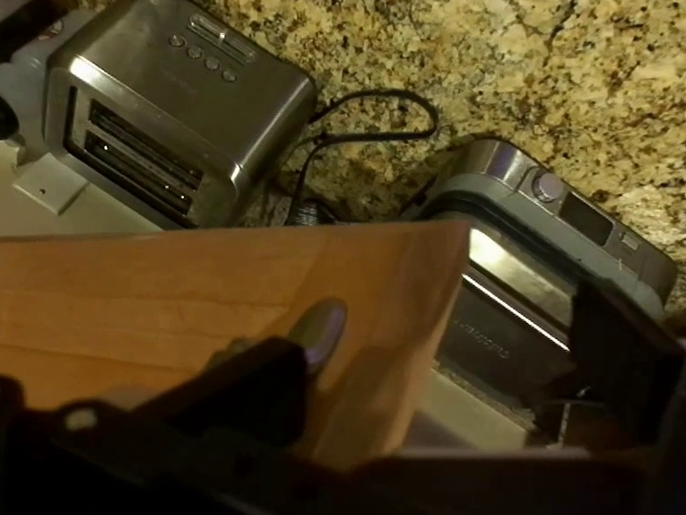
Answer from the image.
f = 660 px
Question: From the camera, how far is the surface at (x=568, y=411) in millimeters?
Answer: 979 millimetres

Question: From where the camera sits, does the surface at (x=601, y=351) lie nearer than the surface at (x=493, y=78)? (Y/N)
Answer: Y

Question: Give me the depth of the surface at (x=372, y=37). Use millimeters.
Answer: 746 millimetres

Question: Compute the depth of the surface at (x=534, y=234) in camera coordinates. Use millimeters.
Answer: 747 millimetres

